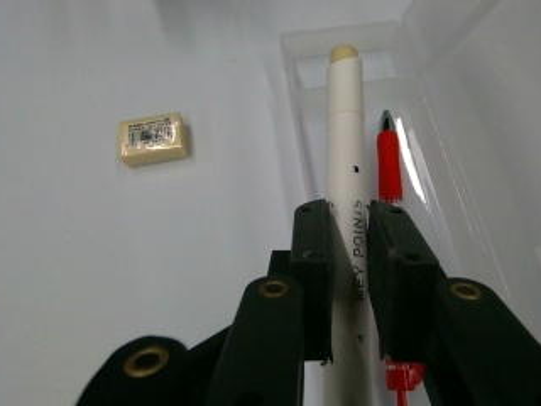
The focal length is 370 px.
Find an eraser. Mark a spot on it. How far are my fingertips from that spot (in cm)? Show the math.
Where the fingertips would meet: at (339, 224), depth ≈ 11.2 cm
Eraser: at (153, 142), depth ≈ 19.0 cm
Ahead = object depth - fingertip depth = 19.0 - 11.2 = 7.8 cm
Right of the fingertips ≈ -9.1 cm
Down from the fingertips ≈ -3.8 cm
Distance = sqrt(ahead^2 + right^2 + down^2) = sqrt(7.8^2 + (-9.1)^2 + (-3.8)^2) = 12.6 cm
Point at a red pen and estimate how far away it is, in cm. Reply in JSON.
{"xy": [404, 373], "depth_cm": 15.0}
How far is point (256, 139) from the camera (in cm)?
20.7
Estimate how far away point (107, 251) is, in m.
0.181
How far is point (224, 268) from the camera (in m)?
0.179
